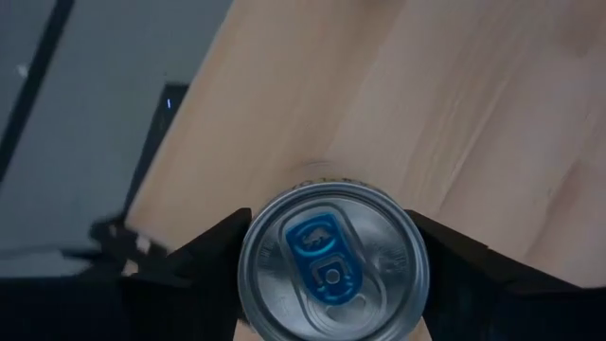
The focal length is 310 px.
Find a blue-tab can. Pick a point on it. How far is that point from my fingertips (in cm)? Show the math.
Where the fingertips would meet: at (333, 227), depth: about 11.0 cm
Blue-tab can: at (333, 269), depth: about 8.2 cm
Forward = object depth - fingertip depth = 8.2 - 11.0 = -2.8 cm
Right of the fingertips: about -0.2 cm
Down from the fingertips: about 0.7 cm
Straight-line distance = sqrt(forward^2 + right^2 + down^2) = sqrt((-2.8)^2 + (-0.2)^2 + 0.7^2) = 2.9 cm
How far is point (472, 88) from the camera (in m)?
0.208
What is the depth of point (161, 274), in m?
0.060
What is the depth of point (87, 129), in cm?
122.5
